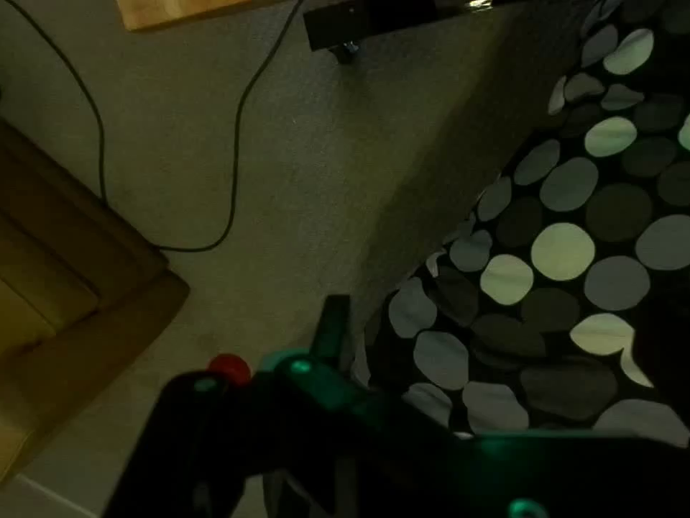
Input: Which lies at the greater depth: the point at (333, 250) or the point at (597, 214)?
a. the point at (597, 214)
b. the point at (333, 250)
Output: b
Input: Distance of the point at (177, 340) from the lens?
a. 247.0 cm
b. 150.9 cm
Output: b
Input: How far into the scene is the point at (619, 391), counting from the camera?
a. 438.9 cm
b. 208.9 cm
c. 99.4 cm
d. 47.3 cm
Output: d
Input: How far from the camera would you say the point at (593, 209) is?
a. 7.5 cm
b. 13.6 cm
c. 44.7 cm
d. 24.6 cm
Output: c
